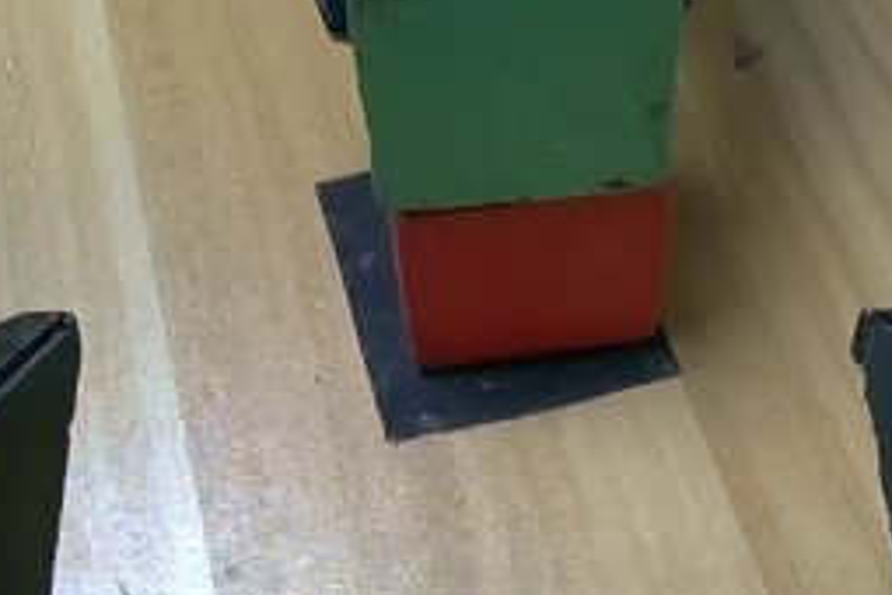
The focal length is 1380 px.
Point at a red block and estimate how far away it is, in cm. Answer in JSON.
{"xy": [526, 267], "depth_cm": 20.3}
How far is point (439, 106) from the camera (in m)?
0.177
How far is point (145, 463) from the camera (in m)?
0.222
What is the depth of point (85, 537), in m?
0.217
